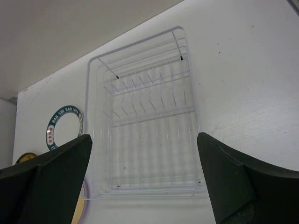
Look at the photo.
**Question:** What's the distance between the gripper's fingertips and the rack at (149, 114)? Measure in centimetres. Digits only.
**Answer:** 40.8

